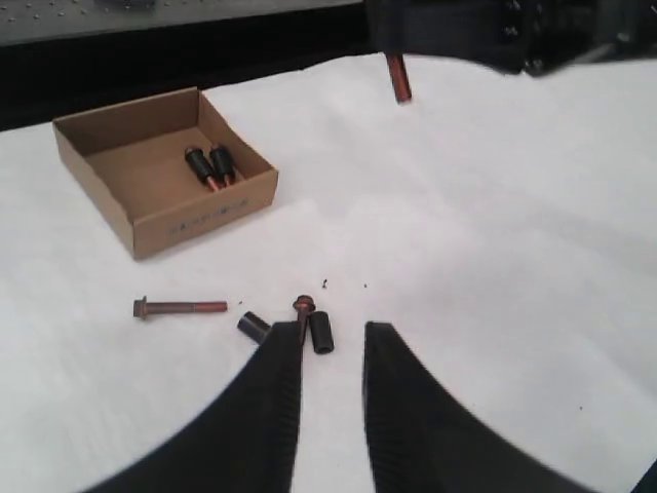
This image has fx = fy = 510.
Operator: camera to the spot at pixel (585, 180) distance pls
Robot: The depth is 0.683m.
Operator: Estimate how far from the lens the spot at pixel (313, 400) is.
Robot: It's 0.411m away.
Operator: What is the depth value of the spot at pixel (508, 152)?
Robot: The depth is 0.680m.
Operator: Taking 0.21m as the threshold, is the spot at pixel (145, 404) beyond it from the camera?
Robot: Yes
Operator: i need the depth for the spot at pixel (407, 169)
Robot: About 0.623m from the camera.
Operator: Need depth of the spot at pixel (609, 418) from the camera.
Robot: 0.456m or so.
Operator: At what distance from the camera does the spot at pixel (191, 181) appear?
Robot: 0.522m from the camera.
